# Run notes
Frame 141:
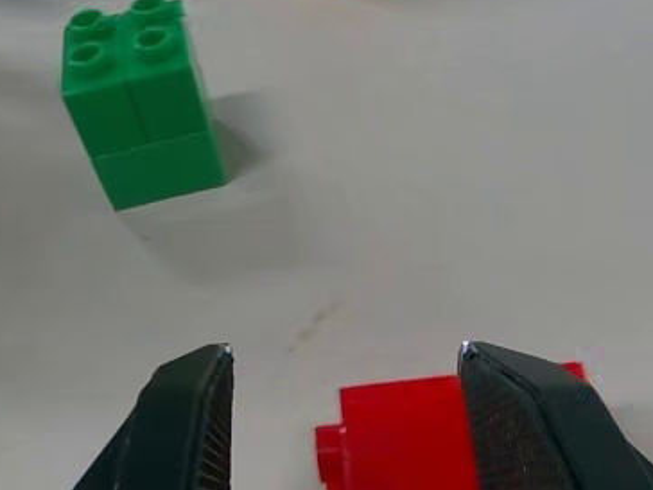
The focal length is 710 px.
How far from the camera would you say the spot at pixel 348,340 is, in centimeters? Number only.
14.5
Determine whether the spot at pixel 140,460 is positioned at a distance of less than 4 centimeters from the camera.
no
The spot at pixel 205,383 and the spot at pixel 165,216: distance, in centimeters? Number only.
10.2
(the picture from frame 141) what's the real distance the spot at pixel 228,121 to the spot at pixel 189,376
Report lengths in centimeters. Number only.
12.5
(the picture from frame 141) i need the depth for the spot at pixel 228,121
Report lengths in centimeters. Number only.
19.6
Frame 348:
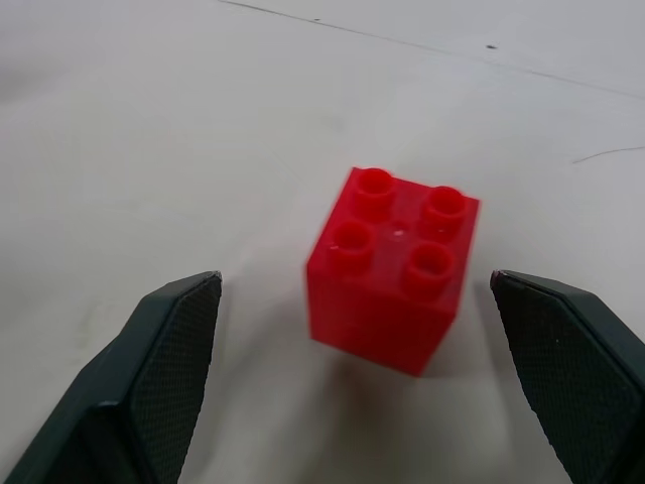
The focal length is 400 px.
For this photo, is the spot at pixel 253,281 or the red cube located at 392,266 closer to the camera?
red cube located at 392,266
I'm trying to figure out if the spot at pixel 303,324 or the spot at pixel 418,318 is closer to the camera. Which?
spot at pixel 418,318
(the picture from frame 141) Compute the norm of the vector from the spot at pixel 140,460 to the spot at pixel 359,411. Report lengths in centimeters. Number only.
4.2
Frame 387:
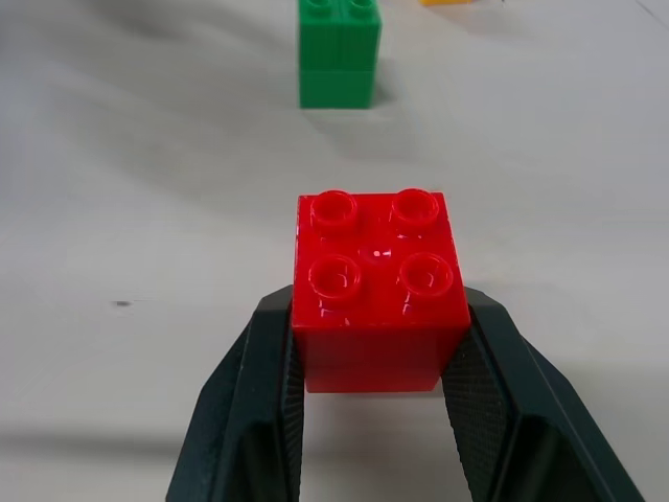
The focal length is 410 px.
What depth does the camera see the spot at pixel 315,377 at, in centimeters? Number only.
8.8
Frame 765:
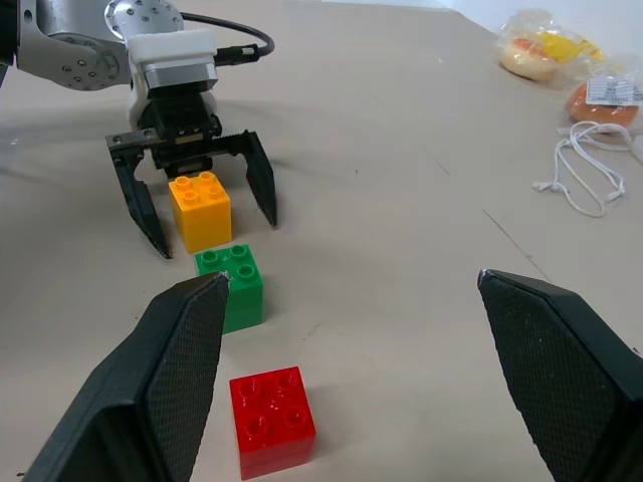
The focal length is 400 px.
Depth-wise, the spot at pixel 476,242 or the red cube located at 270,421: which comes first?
red cube located at 270,421
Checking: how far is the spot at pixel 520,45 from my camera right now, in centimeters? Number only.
59.4
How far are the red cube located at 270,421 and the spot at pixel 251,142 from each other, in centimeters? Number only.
19.9
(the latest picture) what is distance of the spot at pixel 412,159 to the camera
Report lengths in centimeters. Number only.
38.7
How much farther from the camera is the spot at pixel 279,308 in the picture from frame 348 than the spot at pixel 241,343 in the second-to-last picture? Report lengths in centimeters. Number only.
3.6
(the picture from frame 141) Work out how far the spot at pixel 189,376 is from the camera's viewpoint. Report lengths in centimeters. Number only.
8.2
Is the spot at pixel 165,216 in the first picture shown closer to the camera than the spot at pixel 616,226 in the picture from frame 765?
yes
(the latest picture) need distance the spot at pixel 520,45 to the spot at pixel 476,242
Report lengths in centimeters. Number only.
44.8
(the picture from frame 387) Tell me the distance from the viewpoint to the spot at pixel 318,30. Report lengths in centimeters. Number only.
14.9
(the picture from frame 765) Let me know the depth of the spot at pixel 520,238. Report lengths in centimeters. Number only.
32.5
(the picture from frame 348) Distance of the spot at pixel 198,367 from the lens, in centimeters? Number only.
7.9
